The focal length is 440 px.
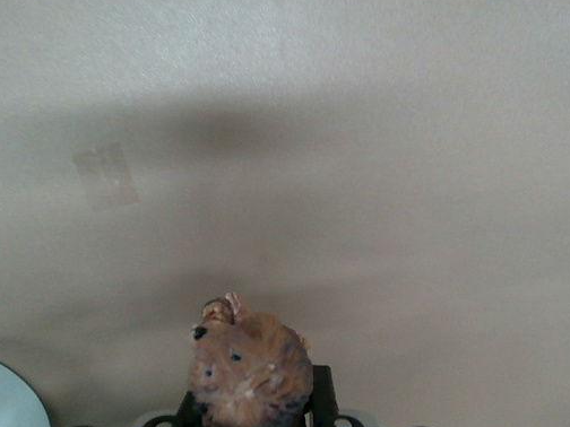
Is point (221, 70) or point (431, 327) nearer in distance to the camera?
point (221, 70)

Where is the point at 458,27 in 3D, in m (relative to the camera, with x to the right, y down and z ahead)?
(0.085, -0.091, 0.214)

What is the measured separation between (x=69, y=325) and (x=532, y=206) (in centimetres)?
26.3

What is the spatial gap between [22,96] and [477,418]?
1.060 feet

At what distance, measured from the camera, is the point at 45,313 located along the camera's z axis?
0.227m

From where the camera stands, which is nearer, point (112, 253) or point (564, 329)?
point (112, 253)

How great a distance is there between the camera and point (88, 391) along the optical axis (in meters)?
0.243

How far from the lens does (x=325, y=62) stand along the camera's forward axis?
0.211 m

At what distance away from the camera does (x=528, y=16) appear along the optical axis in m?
0.217

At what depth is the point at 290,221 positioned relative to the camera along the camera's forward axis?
0.230 m

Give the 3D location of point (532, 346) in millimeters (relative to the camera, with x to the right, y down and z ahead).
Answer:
(158, 85, 274)

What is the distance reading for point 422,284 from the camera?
0.251 metres

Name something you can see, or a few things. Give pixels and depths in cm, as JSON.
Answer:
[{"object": "statue", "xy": [250, 378], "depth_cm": 11.2}]

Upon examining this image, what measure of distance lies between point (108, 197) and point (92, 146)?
25 millimetres

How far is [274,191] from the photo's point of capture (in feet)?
0.738

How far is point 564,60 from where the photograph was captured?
22.5 centimetres

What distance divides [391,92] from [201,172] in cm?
10.2

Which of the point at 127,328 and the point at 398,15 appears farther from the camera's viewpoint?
the point at 127,328
